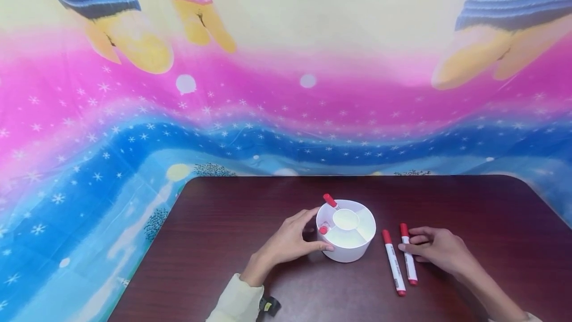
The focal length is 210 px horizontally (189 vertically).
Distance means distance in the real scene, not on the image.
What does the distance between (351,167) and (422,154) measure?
0.598 ft

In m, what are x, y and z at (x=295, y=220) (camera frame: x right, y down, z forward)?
(0.026, 0.138, 0.438)

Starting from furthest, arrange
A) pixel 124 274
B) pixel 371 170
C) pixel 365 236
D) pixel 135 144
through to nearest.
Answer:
pixel 371 170 > pixel 135 144 > pixel 124 274 > pixel 365 236

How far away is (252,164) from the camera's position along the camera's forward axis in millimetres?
621

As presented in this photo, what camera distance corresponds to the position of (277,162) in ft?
2.082

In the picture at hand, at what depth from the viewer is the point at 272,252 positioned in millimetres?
398

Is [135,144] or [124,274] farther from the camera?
[135,144]

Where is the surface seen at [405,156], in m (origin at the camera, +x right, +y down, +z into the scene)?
(0.319, -0.014, 0.547)

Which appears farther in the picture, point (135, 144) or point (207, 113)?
point (135, 144)

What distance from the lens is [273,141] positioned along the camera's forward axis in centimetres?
58.6

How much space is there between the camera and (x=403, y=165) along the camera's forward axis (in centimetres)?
60.6

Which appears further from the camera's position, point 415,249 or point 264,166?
point 264,166

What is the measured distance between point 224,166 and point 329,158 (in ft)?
1.071

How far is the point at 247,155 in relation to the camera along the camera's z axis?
1.935 feet

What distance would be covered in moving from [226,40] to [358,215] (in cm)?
43.3

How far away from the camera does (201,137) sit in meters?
0.525

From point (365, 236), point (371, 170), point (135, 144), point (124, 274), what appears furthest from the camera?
point (371, 170)

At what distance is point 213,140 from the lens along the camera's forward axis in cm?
52.0

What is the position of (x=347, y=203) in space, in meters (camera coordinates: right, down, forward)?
(0.143, 0.105, 0.464)

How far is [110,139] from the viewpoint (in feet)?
1.540

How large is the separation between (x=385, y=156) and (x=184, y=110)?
0.483 m

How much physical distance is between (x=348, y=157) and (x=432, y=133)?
0.600 ft

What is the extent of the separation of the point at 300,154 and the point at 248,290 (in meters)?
0.346
